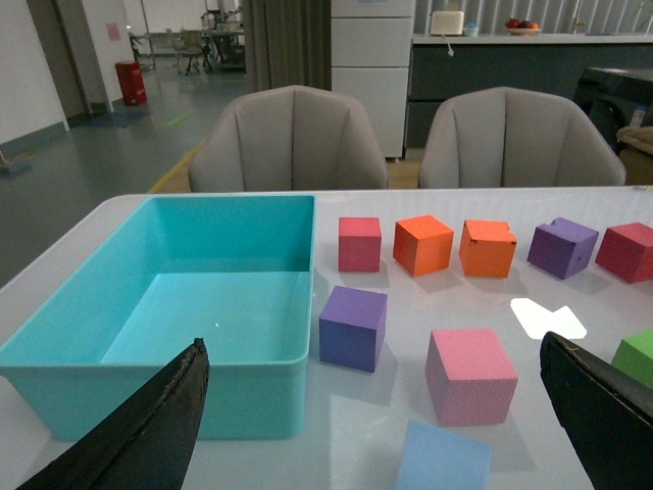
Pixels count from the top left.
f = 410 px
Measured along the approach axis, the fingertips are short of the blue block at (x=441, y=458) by 0.09 meters.
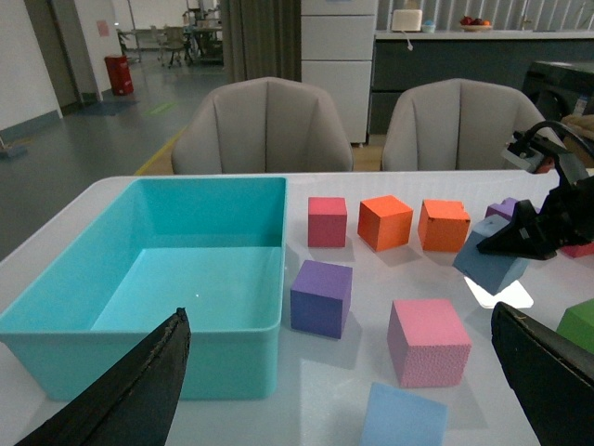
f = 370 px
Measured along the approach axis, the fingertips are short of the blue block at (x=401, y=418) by 0.09 meters.
